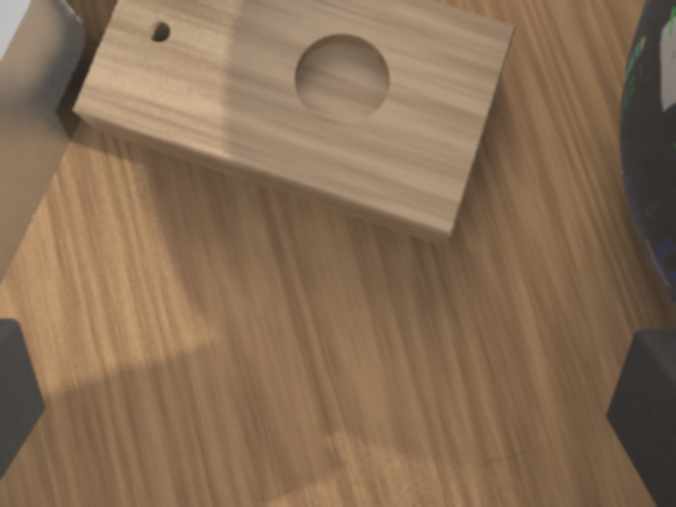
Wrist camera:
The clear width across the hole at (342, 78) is 2.2 centimeters.
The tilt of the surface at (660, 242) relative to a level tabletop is 76°.
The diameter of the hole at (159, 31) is 0.5 centimeters.
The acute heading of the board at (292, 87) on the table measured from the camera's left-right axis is 18°.
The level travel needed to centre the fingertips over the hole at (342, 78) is 6.4 centimeters.
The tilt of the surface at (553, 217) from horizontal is 0°.
